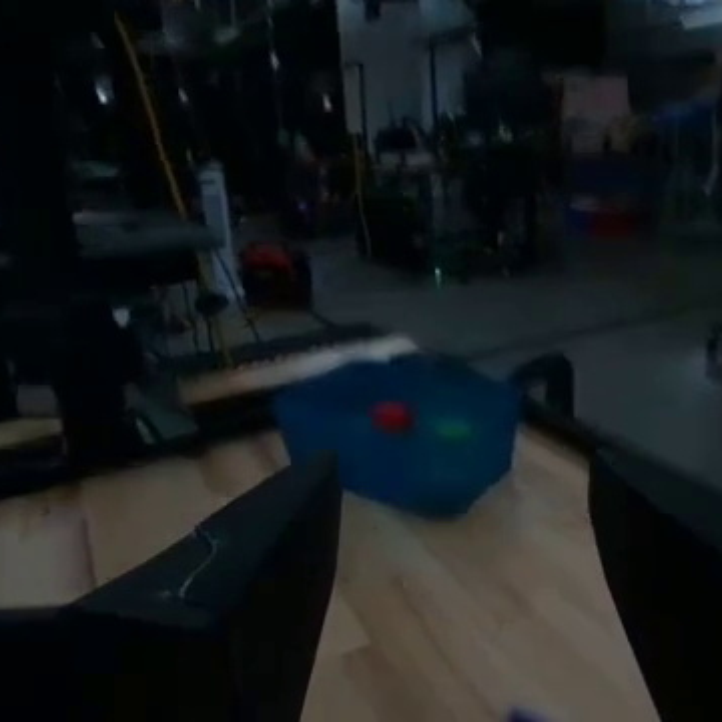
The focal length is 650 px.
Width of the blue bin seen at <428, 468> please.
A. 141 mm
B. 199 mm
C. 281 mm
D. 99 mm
B
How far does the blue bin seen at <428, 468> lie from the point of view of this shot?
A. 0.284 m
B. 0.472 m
B
